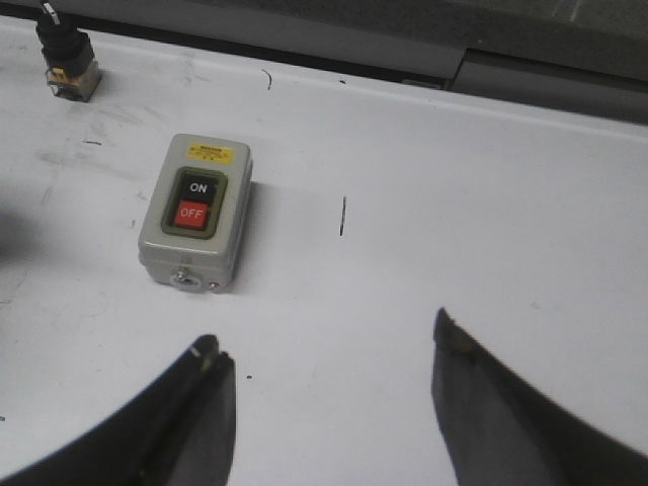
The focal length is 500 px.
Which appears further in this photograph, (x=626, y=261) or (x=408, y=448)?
(x=626, y=261)

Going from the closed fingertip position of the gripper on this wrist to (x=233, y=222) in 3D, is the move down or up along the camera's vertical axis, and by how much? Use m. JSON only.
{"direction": "up", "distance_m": 0.038}

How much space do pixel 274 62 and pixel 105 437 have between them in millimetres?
453

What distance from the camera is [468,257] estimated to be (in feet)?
1.273

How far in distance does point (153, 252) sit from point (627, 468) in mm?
283

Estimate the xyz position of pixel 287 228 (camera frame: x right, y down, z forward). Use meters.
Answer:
(-0.026, -0.002, 0.381)

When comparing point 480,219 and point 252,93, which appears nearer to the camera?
point 480,219

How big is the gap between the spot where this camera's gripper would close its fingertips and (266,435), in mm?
208

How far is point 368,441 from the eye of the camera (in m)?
0.306

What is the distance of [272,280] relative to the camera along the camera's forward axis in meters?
0.355

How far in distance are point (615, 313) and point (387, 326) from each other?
17.7 centimetres

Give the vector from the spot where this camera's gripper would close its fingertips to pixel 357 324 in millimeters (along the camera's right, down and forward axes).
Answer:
(23, 33, 230)

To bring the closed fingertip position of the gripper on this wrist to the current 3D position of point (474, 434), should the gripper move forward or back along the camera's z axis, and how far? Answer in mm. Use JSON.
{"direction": "back", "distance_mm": 29}

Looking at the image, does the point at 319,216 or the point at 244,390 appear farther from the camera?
the point at 319,216

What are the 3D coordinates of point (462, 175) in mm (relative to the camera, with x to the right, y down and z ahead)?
(122, -48, 432)

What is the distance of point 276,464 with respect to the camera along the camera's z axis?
29.3 centimetres

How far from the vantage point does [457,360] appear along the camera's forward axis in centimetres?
9.5

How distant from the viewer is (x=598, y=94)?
482 mm

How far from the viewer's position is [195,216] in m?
0.313

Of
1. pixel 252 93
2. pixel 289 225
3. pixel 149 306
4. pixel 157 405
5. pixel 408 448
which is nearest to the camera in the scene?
pixel 157 405

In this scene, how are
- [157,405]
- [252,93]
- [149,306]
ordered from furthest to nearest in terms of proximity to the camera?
[252,93] > [149,306] > [157,405]

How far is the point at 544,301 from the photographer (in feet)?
1.231

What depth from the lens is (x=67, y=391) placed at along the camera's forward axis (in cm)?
29.9

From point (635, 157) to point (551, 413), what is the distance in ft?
1.587

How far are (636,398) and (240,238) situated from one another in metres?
0.297

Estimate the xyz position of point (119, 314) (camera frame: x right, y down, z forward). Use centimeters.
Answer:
(-13.2, 5.4, 32.8)

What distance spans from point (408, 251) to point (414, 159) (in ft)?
0.310
